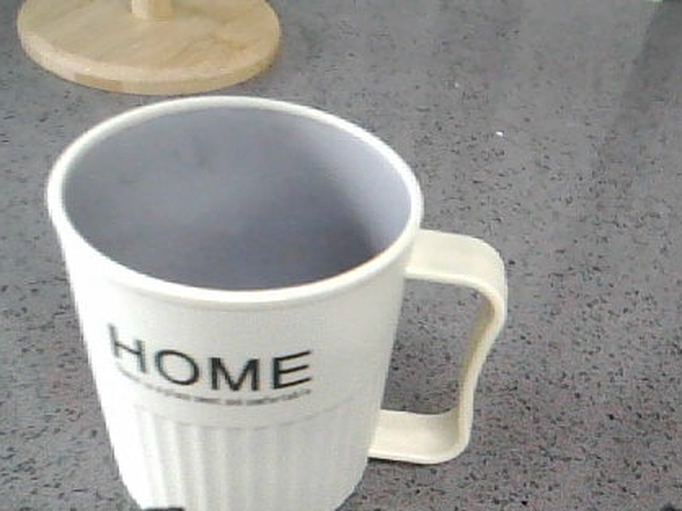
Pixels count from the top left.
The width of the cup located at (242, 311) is 4.0 inches.
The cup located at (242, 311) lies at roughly 6.4 inches from the camera.
